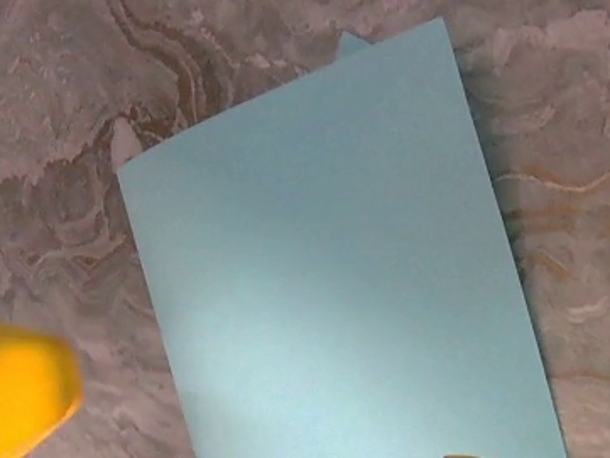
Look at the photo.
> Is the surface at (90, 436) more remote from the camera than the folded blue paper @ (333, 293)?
yes
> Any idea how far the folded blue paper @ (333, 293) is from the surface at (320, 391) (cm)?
2 cm
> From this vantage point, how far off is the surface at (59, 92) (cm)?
27 cm
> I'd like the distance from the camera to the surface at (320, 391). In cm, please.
15 cm
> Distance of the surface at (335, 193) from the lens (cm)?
14 cm
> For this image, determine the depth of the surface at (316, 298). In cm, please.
15 cm
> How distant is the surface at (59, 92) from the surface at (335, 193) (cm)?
17 cm
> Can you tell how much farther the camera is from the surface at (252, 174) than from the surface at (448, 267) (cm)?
3 cm
